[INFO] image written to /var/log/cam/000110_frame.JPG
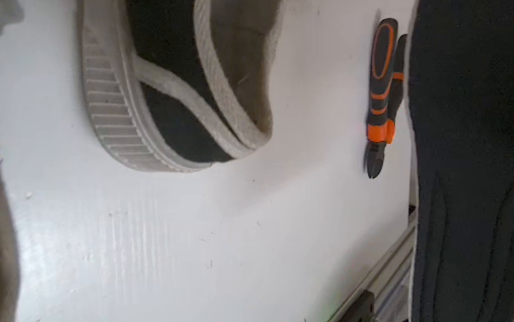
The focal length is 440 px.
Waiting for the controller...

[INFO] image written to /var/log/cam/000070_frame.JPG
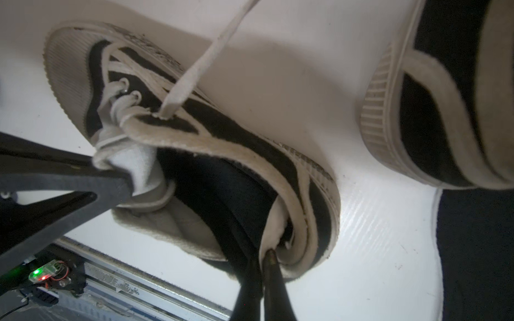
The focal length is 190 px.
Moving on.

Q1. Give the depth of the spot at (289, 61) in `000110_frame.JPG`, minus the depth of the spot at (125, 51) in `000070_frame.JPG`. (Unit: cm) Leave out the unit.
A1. 20.6

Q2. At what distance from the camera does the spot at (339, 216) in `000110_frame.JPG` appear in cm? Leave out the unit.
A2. 44.3

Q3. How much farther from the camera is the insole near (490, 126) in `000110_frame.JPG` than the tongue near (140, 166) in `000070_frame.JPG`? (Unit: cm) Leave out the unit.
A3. 12.9

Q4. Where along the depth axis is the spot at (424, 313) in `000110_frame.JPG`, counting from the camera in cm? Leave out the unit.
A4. 27.7

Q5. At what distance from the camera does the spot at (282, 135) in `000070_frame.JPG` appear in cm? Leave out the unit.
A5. 15.1

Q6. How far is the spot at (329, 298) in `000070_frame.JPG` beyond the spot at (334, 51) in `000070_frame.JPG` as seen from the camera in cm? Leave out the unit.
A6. 6.1

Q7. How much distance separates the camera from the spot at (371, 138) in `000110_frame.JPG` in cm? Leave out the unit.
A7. 46.8

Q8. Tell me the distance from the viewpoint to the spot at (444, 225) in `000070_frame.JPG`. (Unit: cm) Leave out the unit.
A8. 13.9

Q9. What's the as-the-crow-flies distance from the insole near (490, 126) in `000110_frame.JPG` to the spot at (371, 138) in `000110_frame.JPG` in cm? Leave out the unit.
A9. 23.3

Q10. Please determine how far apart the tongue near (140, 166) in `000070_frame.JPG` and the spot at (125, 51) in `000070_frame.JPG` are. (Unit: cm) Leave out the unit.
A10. 7.3

